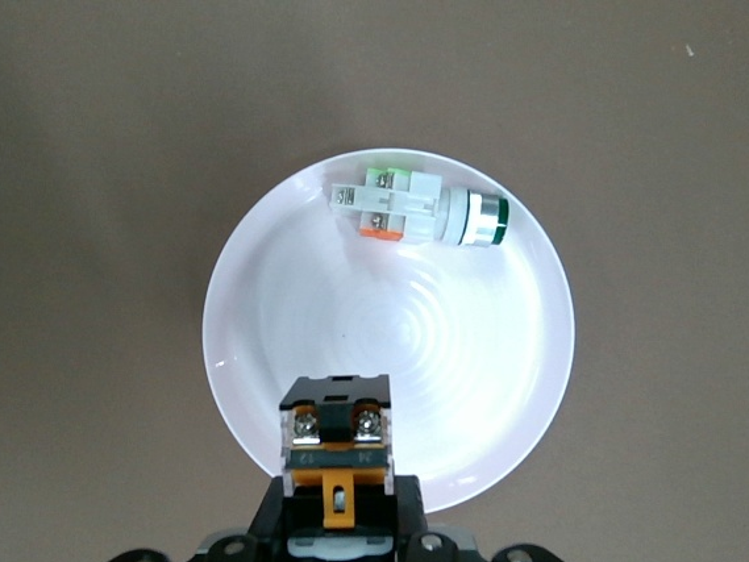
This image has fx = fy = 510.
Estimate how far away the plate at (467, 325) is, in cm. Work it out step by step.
Actual span ≈ 18.3 cm
Opposite edges: (211, 281), (570, 365)
Span in the image = √((570 - 211)² + (365 - 281)²) = 369 px
Distance from the camera = focal length × actual span / span in the image = 510 × 18.3 / 369 = 25.3 cm
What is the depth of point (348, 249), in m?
0.262
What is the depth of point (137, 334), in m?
0.266
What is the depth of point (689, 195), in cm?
26.3
